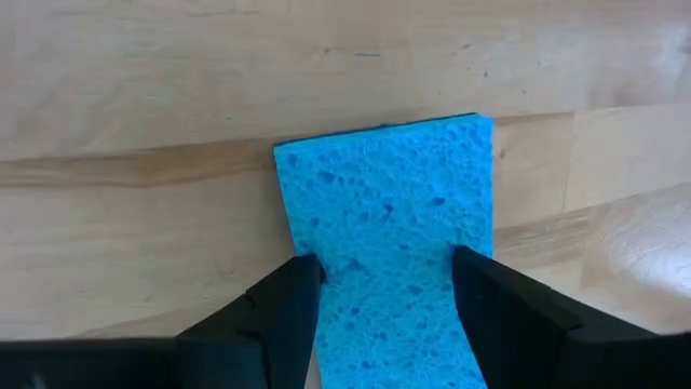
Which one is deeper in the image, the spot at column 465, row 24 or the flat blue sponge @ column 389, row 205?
spot at column 465, row 24
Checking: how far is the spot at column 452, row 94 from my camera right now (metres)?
0.127
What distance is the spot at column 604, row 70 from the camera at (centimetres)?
15.5
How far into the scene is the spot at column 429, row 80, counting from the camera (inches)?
4.8
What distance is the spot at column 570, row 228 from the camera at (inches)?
6.8
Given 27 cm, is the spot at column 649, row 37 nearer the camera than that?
Yes
